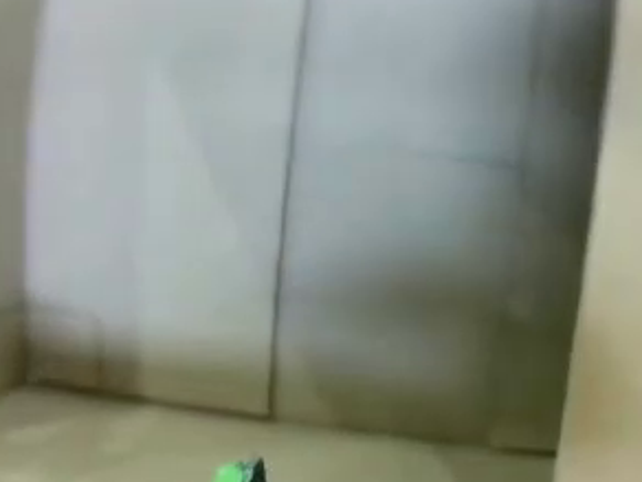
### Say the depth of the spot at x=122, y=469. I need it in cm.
Around 29 cm.

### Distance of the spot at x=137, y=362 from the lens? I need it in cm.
Around 37 cm.

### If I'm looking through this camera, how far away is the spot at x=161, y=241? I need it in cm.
Around 36 cm.

